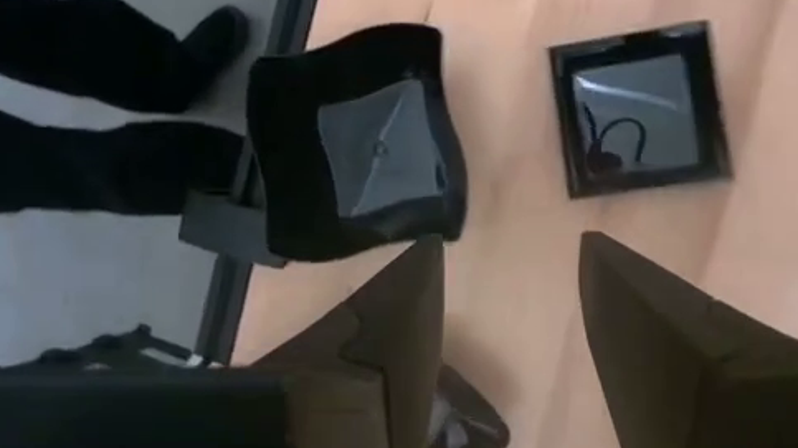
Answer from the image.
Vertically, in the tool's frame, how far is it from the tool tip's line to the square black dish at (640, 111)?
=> 0.002 metres up
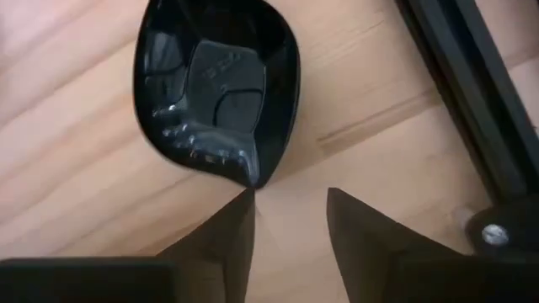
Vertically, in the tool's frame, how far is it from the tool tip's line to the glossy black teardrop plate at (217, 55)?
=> 0.054 metres up
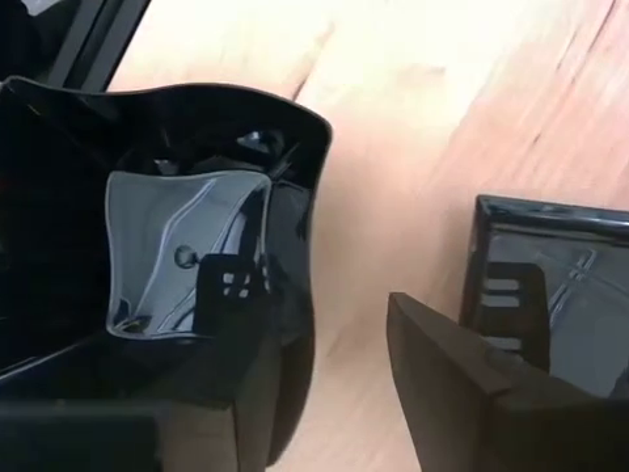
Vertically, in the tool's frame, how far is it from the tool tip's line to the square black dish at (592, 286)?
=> 0.005 metres up
